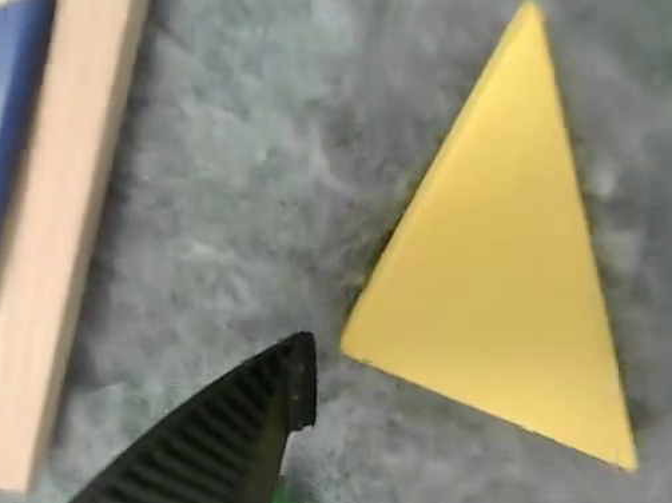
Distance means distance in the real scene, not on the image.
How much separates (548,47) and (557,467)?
0.306 ft

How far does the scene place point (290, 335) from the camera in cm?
12.7

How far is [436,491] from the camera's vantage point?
0.142m

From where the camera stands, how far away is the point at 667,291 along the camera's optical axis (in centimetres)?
12.0

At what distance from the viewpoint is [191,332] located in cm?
12.7

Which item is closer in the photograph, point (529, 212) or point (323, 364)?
point (529, 212)

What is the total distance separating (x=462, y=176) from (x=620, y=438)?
0.221ft

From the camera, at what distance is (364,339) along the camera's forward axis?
0.121 metres

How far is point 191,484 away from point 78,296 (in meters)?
0.054

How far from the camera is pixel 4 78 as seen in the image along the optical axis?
10.1 cm

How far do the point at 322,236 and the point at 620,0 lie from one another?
6.7 centimetres

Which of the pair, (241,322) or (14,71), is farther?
(241,322)

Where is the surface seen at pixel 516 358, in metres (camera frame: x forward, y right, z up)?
(0.119, 0.036, -0.021)

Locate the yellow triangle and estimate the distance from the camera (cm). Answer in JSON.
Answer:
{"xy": [501, 258], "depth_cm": 11.2}

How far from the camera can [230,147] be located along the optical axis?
0.113m

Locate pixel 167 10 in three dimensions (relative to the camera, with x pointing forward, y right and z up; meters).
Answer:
(0.105, -0.029, 0.041)

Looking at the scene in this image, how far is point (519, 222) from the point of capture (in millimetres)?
109
